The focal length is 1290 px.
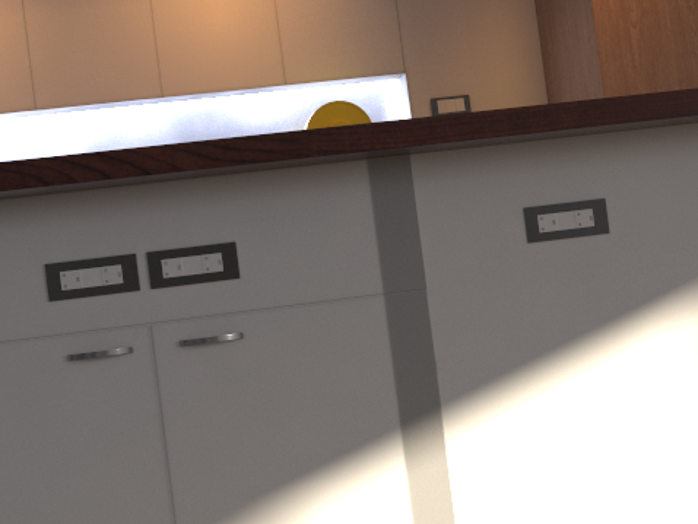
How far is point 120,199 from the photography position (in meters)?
2.31

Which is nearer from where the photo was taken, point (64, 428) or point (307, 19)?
point (64, 428)

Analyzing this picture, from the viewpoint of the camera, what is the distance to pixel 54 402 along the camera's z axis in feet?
7.45

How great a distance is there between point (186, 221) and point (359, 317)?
1.20 ft

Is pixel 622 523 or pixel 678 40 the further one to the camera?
pixel 678 40

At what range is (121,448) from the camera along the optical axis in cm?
229

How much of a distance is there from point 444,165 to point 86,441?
0.83 metres

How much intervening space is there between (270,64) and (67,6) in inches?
32.0

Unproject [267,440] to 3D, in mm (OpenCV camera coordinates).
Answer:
(-147, 324, 2338)

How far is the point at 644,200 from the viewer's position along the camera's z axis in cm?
251

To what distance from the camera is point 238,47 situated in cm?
506

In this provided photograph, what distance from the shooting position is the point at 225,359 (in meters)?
2.33

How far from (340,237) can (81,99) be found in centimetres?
281

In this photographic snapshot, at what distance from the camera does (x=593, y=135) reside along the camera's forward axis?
8.18ft

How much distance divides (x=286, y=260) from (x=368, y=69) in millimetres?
2906

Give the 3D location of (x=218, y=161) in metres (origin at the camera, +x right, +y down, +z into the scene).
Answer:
(-0.23, -0.17, 2.23)

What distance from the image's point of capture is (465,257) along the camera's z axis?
95.7 inches

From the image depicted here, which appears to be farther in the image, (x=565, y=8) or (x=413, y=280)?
(x=565, y=8)

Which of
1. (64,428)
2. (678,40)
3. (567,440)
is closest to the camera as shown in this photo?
(64,428)

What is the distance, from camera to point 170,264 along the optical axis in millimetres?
2320

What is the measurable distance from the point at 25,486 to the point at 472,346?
85cm

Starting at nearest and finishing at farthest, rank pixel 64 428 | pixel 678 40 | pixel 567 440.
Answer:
pixel 64 428
pixel 567 440
pixel 678 40

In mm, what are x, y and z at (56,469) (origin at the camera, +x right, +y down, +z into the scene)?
(-519, 368, 2264)
